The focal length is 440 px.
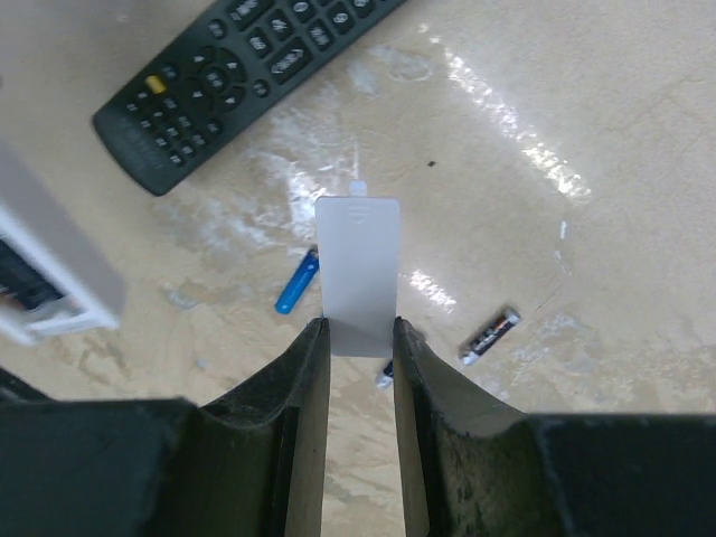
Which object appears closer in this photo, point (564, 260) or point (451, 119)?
point (451, 119)

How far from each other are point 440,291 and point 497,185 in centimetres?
6.7

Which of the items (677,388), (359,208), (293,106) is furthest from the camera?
(677,388)

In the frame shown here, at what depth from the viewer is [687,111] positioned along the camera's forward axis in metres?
0.201

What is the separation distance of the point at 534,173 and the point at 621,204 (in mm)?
48

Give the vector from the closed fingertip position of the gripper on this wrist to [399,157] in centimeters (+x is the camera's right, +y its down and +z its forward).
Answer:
(1.8, -7.8, 7.3)

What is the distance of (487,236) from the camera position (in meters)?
0.235

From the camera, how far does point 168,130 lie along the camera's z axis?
0.202m

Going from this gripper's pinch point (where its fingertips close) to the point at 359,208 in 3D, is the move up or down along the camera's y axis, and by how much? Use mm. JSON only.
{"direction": "up", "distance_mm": 36}

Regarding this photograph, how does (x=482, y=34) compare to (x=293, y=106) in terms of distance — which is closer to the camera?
(x=482, y=34)

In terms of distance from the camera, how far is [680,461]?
0.031m

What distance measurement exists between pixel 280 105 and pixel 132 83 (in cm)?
6.6

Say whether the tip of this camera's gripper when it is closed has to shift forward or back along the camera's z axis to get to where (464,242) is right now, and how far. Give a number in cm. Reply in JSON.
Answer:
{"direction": "forward", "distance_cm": 8.9}

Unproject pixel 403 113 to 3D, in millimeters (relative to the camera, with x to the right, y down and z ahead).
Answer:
(18, -79, 213)

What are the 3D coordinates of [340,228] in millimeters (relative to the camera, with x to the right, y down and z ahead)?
(-7, -13, 126)

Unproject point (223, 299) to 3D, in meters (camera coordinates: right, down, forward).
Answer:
(-0.088, 0.015, 0.268)

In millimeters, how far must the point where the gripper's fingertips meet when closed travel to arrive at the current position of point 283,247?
115

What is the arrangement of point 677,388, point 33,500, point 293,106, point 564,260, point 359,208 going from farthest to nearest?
1. point 677,388
2. point 564,260
3. point 293,106
4. point 359,208
5. point 33,500

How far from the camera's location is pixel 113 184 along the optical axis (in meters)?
0.243

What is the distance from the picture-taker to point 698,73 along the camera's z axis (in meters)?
0.194

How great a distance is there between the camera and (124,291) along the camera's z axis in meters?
0.153

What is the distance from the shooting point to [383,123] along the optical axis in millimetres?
216

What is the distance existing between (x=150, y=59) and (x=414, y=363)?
8.07 inches

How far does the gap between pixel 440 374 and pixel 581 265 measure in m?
0.176

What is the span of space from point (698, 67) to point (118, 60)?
0.272m

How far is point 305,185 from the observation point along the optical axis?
233mm
